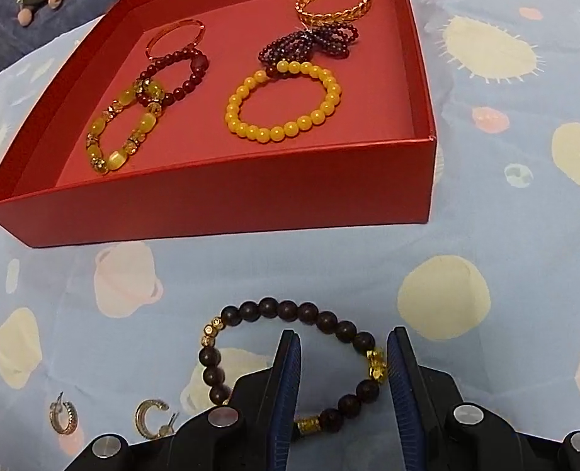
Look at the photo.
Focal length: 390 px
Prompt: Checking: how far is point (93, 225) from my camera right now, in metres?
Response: About 0.182 m.

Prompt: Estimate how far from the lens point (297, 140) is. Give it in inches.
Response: About 7.6 in.

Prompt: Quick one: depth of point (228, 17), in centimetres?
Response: About 29.1 cm.

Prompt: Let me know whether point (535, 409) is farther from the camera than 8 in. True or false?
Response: False.

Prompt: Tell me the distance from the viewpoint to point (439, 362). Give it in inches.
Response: About 4.9 in.

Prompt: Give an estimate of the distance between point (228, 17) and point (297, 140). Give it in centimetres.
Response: About 17.7 cm.

